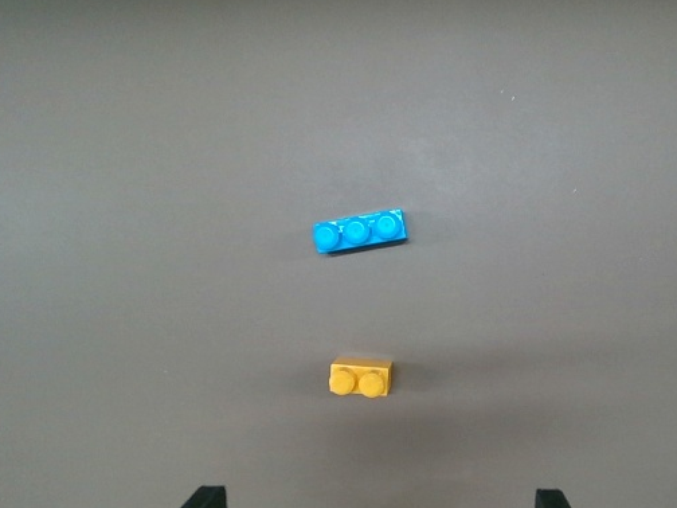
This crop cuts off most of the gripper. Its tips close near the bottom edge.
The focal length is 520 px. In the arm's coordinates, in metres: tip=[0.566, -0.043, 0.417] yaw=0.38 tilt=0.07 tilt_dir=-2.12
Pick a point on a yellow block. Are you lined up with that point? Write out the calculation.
Yellow block: at (363, 376)
Spot straight below the gripper: (430, 308)
Error right in the image ~ -0.069 m
Error up in the image ~ -0.066 m
Image right, in the arm's axes = (cos(yaw), sin(yaw)) = (cos(0.38), sin(0.38)) = (0.929, 0.371)
Image up, in the arm's axes = (-sin(yaw), cos(yaw)) = (-0.371, 0.929)
Move = error right * image right + error up * image up = -0.069 * (0.929, 0.371) + (-0.066) * (-0.371, 0.929) = (-0.040, -0.087) m
Target = tip + move = (0.566, -0.043) + (-0.040, -0.087) = (0.526, -0.130) m
Distance to move = sqrt((-0.040)**2 + (-0.087)**2) = 0.096 m
Lined up (within 0.02 m)? 0.096 >= 0.02, so no
